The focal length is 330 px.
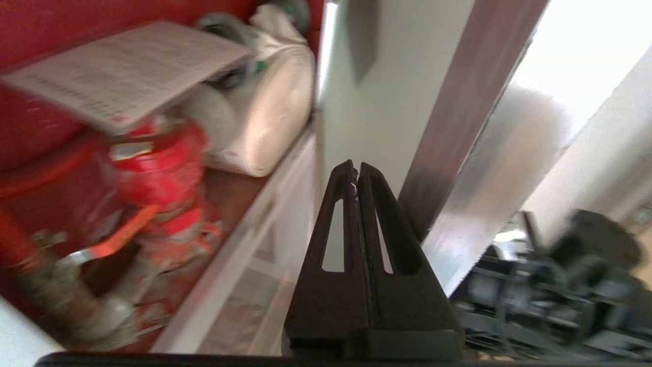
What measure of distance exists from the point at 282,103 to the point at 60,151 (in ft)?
1.241

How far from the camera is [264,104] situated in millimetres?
581

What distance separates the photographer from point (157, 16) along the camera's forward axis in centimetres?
46.4

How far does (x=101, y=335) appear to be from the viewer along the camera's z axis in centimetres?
38.5

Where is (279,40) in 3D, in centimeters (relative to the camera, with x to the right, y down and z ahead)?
(-9.2, -28.6, 64.2)

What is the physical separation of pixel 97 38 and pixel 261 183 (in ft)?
1.092

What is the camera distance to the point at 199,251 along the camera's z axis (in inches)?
19.35

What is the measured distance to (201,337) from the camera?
47.7 cm

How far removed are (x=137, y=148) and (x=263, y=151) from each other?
9.97 inches

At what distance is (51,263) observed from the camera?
0.317m

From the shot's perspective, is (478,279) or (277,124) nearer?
(478,279)

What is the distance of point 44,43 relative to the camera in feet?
1.093

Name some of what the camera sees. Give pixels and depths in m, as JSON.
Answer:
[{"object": "fire hydrant cabinet", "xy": [30, 133], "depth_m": 0.341}, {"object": "red valve", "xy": [153, 167], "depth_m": 0.380}]

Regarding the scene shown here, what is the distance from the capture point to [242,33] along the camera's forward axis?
547mm

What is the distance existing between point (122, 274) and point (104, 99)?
246 mm

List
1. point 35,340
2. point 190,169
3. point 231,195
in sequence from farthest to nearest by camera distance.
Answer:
point 231,195 > point 190,169 > point 35,340

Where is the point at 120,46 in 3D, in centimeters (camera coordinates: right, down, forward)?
(-24.7, -16.8, 39.4)

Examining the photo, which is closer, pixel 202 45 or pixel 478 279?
pixel 478 279
